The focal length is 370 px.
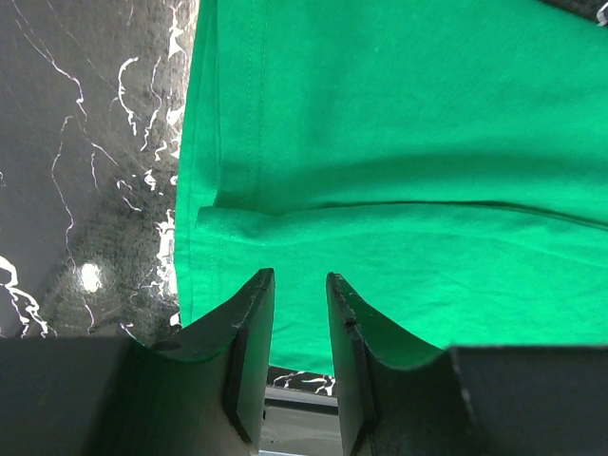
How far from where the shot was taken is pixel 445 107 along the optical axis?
177 mm

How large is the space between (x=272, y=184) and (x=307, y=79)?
0.191 feet

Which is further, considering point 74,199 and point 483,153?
point 74,199

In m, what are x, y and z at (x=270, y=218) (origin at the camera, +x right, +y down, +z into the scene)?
(-0.018, -0.007, 0.187)

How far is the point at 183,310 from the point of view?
0.289m

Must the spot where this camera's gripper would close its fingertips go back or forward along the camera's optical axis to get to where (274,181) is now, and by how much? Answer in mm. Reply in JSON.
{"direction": "forward", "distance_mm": 53}

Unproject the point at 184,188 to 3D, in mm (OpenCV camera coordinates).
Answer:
(-70, -25, 214)

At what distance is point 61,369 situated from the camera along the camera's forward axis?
1.25 inches

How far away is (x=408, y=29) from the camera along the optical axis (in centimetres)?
15.5

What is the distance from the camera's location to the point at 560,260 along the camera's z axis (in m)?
0.248

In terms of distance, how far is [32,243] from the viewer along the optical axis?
0.814ft

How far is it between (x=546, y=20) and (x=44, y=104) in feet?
0.772

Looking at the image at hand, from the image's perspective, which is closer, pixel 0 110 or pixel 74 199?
pixel 0 110

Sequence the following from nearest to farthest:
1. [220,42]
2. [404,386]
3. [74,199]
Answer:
[404,386] → [220,42] → [74,199]

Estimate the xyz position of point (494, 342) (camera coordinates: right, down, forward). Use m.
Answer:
(0.161, 0.094, 0.312)

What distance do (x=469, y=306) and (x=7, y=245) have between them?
1.093 feet

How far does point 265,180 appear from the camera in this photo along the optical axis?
0.202 m

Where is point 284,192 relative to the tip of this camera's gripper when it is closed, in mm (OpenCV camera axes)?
(-10, -41, 54)

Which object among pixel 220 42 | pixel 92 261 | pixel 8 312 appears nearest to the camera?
pixel 220 42

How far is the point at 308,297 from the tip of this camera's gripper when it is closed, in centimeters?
13.2

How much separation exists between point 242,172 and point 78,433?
17.6 centimetres

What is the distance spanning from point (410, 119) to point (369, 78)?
29 mm

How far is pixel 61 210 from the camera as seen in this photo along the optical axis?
0.751 feet

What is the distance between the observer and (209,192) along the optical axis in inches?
8.34

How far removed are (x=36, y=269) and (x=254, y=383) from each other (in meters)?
0.252

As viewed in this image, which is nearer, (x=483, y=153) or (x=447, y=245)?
(x=483, y=153)

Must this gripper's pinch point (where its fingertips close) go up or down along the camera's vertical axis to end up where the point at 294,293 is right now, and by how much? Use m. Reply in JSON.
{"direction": "down", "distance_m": 0.026}
